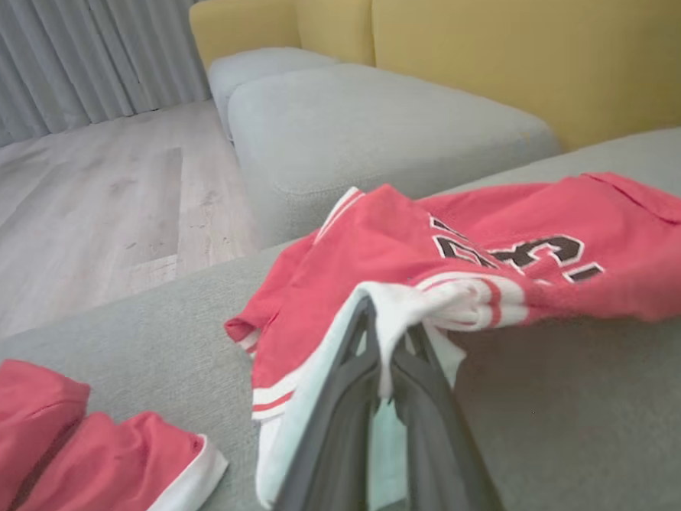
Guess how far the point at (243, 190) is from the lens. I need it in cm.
148.9
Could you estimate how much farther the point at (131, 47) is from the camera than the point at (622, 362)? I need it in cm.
274.3
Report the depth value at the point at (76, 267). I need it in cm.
118.9
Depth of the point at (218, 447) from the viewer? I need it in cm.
19.8
